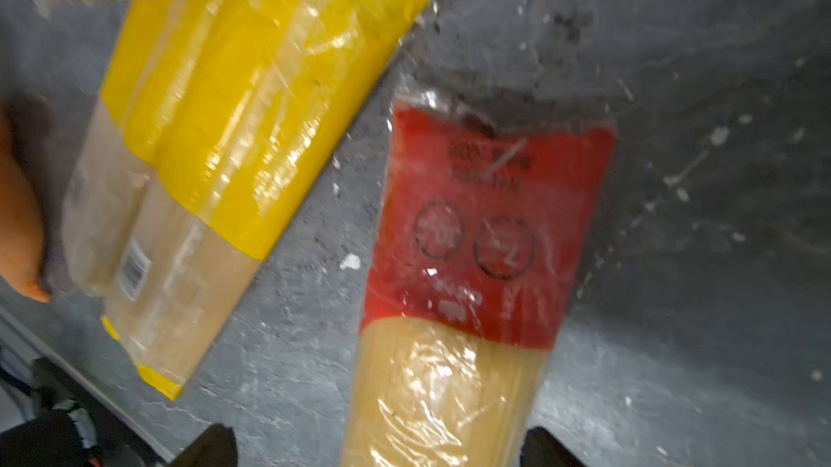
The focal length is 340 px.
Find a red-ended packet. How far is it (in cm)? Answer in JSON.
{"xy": [488, 205], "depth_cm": 12.2}
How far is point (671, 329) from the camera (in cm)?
12.8
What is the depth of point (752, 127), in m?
0.11
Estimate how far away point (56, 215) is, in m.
0.33
